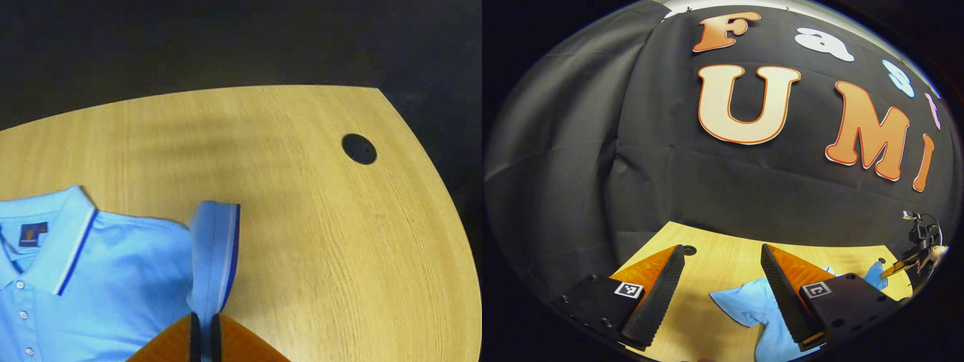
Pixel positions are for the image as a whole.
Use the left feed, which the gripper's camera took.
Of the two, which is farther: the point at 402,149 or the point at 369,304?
the point at 402,149

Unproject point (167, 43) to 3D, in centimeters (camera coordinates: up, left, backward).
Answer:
(17.6, 7.4, -25.4)

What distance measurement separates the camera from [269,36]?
10.89 inches

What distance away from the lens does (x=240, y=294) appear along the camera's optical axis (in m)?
0.228

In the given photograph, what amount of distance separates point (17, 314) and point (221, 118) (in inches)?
13.97

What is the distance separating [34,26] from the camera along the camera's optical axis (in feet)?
0.527

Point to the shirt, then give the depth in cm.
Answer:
[65,310], 18.2 cm

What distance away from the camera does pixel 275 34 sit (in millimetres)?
273

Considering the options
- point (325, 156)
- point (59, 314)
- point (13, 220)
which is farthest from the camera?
point (325, 156)

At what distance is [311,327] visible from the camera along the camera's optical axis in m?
0.217

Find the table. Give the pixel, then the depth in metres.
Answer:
(332, 268), 0.252 metres

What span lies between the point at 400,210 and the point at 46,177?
1.469ft

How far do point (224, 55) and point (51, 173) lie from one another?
0.270 meters

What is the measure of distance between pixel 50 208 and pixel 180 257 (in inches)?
6.28

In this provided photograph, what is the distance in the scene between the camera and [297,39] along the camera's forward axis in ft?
0.932

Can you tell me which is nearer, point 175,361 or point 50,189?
point 175,361

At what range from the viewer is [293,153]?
32.6 centimetres

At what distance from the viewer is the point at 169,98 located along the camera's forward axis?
1.149 feet

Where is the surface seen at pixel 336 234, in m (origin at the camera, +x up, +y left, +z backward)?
(-0.063, -0.106, -0.273)
